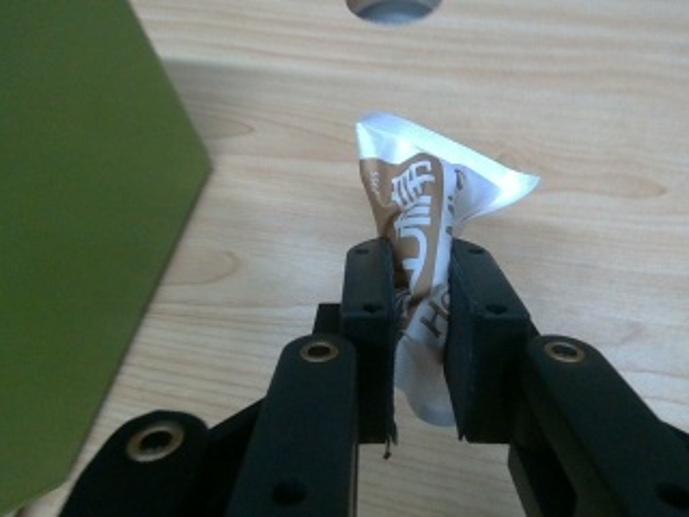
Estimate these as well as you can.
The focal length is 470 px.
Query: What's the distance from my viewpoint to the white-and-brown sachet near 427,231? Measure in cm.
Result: Close to 9.9cm.
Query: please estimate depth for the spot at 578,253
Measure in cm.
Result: 15.6cm from the camera.
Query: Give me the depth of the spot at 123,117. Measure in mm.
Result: Close to 137mm.
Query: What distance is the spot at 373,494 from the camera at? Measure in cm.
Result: The depth is 12.8cm.
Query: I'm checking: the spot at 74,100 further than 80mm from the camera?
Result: yes
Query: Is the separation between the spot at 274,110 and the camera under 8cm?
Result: no
